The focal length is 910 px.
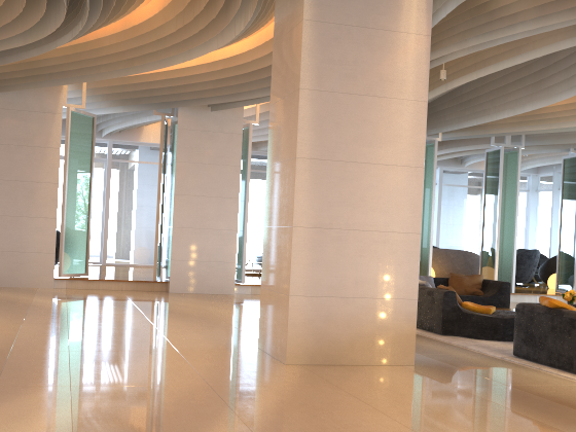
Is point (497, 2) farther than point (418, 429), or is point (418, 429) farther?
point (497, 2)

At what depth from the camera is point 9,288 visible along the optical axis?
55.2 feet

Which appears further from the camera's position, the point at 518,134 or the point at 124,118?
the point at 124,118

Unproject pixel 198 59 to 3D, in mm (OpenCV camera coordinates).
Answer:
(-1460, -2568, 15239)

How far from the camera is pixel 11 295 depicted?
15125 millimetres

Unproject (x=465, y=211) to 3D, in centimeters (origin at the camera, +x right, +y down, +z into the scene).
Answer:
(537, -14, 2730)

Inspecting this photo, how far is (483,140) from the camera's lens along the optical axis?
69.2ft

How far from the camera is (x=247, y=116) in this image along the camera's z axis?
21.4 metres

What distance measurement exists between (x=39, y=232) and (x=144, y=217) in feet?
25.7

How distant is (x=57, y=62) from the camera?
15.1 metres

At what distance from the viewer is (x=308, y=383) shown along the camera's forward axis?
7.23 m

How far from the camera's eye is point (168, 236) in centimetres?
1822

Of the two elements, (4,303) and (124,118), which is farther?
(124,118)

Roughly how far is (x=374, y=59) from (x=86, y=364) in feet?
12.3

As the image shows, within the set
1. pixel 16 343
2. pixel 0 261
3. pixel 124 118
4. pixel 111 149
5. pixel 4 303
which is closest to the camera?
pixel 16 343

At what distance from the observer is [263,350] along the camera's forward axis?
30.0ft

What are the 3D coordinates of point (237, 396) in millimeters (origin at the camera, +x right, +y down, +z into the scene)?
(-359, 1285, 6510)

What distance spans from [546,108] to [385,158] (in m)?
9.36

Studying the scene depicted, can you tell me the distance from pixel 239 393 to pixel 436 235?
2076cm

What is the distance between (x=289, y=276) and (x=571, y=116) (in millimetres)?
10094

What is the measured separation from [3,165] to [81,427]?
500 inches

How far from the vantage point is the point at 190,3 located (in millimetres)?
11445

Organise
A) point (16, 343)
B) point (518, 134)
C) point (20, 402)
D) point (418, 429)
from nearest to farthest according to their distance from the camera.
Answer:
1. point (418, 429)
2. point (20, 402)
3. point (16, 343)
4. point (518, 134)
